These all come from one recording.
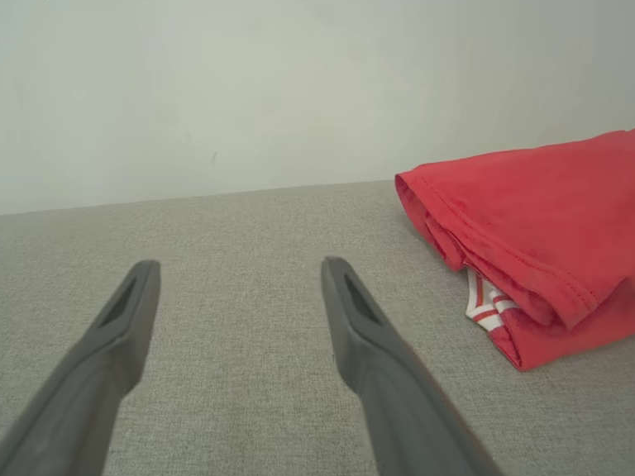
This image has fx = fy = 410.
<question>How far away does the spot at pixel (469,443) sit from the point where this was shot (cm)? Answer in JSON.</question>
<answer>{"value_cm": 6.4}</answer>
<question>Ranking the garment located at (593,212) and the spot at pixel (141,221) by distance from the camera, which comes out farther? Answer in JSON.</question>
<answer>{"value": "spot at pixel (141,221)"}</answer>
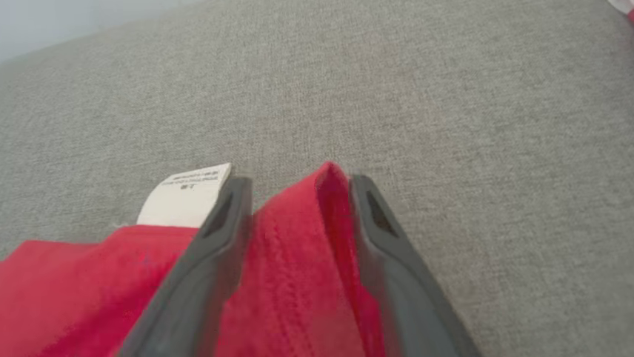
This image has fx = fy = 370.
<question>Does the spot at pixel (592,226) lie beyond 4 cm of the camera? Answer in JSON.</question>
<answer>{"value": true}</answer>
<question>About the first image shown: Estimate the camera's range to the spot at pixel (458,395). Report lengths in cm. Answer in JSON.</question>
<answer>{"value_cm": 21.3}</answer>
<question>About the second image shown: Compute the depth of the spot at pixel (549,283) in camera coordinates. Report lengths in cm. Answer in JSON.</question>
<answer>{"value_cm": 10.1}</answer>
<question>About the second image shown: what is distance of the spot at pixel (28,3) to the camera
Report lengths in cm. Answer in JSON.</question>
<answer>{"value_cm": 38.6}</answer>
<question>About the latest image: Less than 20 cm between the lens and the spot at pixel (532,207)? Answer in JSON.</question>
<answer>{"value": true}</answer>
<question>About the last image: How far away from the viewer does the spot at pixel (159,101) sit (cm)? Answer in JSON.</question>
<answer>{"value_cm": 18.7}</answer>
